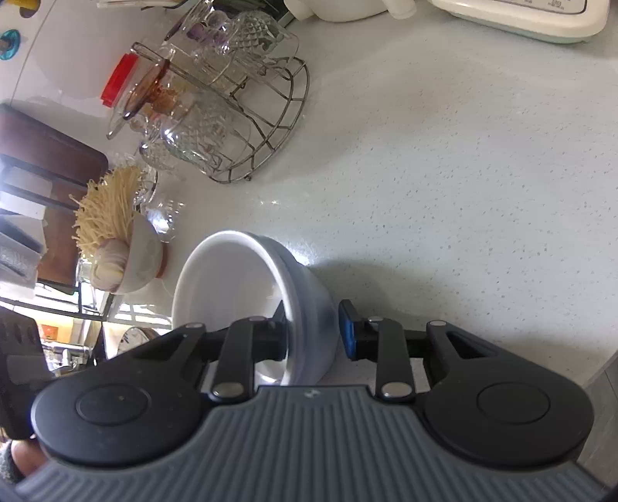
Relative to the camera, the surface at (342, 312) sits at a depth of 4.6 inches.
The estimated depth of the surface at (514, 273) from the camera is 4.8 inches.
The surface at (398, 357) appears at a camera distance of 2.8 inches.
